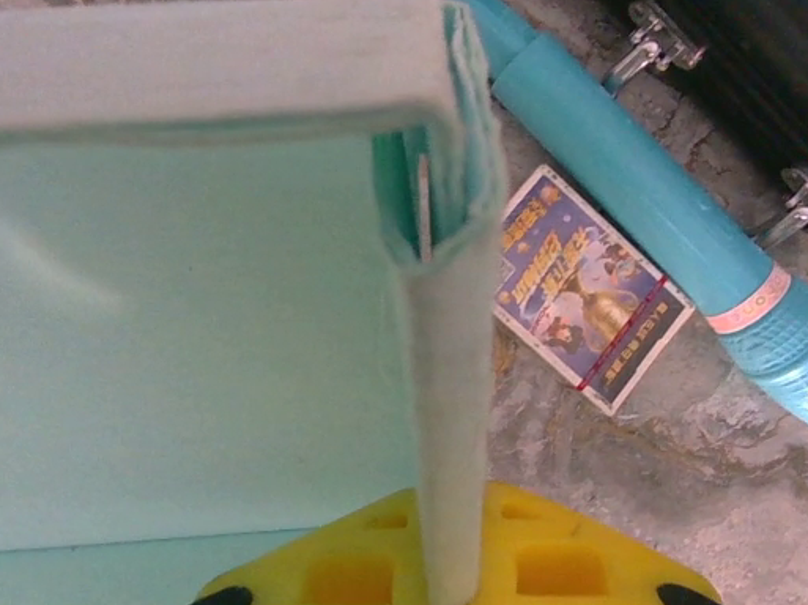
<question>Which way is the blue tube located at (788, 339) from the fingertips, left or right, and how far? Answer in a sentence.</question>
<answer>The left-right offset of the blue tube located at (788, 339) with respect to the end effector is 13.3 cm right.</answer>
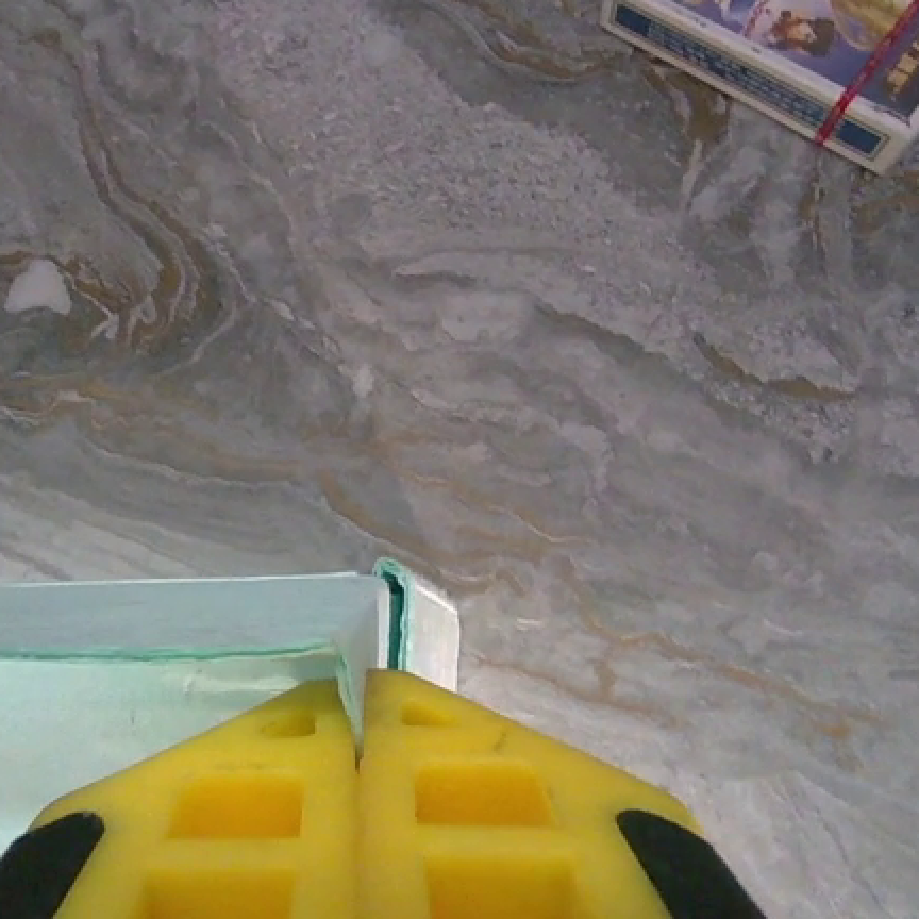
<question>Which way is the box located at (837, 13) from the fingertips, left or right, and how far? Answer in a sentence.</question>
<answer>The left-right offset of the box located at (837, 13) with respect to the end effector is 12.4 cm right.</answer>
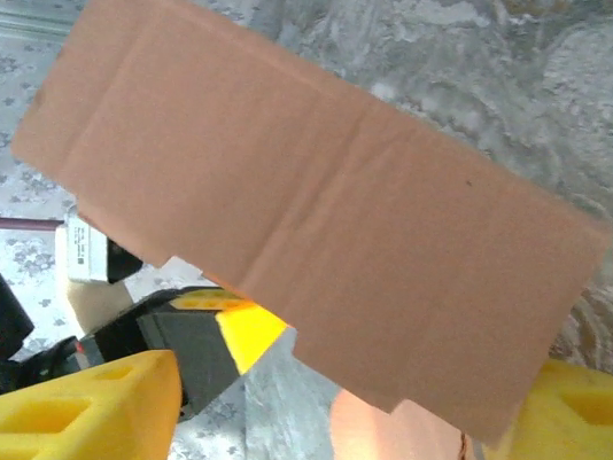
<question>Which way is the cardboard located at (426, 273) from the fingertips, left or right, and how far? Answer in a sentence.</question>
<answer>The left-right offset of the cardboard located at (426, 273) with respect to the end effector is 1.4 cm right.</answer>
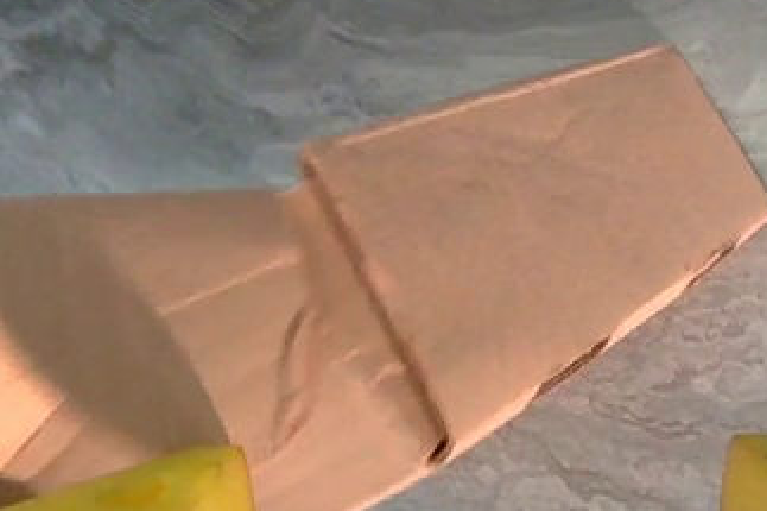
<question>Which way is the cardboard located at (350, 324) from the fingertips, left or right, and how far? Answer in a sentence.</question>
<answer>The left-right offset of the cardboard located at (350, 324) with respect to the end effector is 1.6 cm left.</answer>
